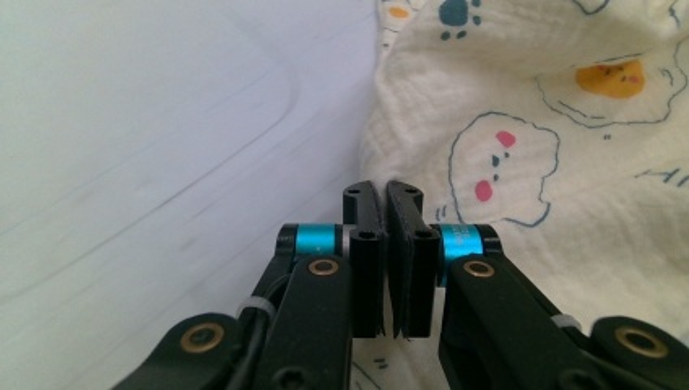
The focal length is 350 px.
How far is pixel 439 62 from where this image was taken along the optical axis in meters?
0.135

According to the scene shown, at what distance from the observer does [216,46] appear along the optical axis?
0.162 meters

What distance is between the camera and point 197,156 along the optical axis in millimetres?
134

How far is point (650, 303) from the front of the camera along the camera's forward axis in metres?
0.098

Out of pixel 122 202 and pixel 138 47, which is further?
pixel 138 47

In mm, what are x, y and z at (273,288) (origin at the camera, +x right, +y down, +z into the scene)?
(-15, 20, 75)

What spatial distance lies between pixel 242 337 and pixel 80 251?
0.297ft

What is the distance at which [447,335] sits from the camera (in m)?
0.075

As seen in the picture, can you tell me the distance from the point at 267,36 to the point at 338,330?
0.152 meters

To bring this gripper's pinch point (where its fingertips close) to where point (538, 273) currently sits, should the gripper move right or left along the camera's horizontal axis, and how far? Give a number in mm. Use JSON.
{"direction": "right", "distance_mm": 46}

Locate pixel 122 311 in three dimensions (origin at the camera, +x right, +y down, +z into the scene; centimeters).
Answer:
(-6.8, 3.6, 10.8)

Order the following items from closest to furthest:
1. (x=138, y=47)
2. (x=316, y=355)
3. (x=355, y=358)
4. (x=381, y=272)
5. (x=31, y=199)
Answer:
(x=316, y=355), (x=381, y=272), (x=355, y=358), (x=31, y=199), (x=138, y=47)

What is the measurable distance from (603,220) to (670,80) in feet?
0.347

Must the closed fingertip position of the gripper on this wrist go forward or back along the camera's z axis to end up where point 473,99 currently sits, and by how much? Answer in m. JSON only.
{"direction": "forward", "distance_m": 0.023}

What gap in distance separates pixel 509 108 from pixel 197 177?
0.407 ft

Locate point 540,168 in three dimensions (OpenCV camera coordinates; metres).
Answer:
(0.069, -0.010, 0.124)

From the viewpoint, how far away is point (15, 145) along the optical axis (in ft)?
0.435

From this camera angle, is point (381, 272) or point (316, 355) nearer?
point (316, 355)

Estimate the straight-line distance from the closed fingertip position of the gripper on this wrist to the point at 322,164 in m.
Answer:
0.034

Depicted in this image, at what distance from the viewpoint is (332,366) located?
0.048 metres

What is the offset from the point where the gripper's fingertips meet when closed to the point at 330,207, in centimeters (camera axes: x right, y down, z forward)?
(-1.5, -0.3, 1.4)

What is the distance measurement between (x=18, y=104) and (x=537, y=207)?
7.85 inches

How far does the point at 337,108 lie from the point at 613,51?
0.398ft

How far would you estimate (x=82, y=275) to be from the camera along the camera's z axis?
11.2 centimetres

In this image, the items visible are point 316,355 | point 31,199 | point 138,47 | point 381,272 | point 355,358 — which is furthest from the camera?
point 138,47

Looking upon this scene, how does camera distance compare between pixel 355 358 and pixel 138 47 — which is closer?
pixel 355 358

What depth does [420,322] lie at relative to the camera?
0.260 feet
